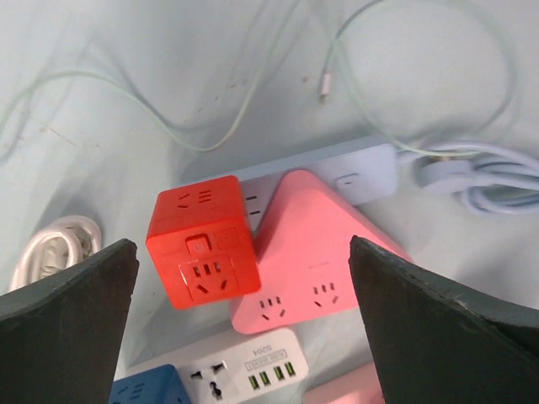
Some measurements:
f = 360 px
Which side edge, left or right, could the blue plug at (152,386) reach with the shorter sideways trip?
Answer:
left
Suppose the picture is rotated 270 degrees clockwise. Is the blue plug then in the bottom or top half?
Answer:
bottom
